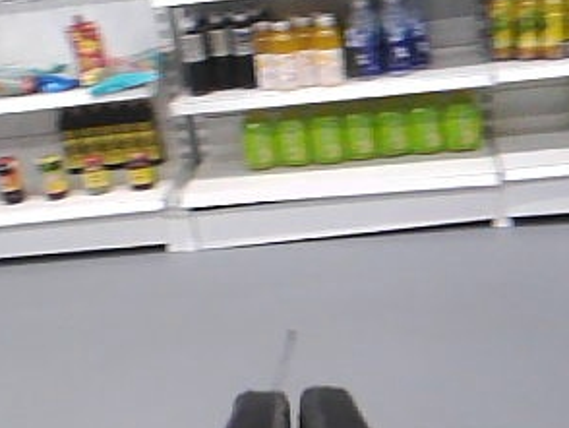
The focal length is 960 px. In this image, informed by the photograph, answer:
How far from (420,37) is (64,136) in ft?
3.648

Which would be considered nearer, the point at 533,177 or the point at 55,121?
the point at 533,177

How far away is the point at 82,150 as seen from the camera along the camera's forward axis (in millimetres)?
2918

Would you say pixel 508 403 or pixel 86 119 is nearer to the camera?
pixel 508 403

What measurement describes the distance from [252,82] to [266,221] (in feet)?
1.327

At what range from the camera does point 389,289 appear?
237.0 centimetres

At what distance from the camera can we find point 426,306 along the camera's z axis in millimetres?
2256

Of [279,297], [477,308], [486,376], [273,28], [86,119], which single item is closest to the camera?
[486,376]

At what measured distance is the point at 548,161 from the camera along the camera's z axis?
2.633 meters

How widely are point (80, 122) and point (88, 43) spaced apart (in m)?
0.243

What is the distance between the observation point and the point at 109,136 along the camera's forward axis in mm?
2900

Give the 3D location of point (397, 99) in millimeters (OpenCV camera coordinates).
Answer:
(326, -332, 2781)

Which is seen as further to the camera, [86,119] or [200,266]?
[86,119]

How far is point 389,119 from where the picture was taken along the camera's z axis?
276.6 cm

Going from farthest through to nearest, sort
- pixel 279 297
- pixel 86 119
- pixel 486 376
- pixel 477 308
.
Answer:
1. pixel 86 119
2. pixel 279 297
3. pixel 477 308
4. pixel 486 376

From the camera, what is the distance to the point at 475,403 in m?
1.848

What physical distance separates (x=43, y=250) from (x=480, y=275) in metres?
1.272

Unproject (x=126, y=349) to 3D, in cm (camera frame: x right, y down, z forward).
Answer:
(-37.1, 31.8, 223.8)

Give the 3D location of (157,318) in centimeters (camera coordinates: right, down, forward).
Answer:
(-31.7, 26.0, 237.2)

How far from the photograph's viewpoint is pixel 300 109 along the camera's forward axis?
2.813 metres

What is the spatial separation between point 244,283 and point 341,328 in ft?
1.271

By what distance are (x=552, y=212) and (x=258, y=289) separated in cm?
83.6

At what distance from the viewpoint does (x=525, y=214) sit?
262.3 centimetres
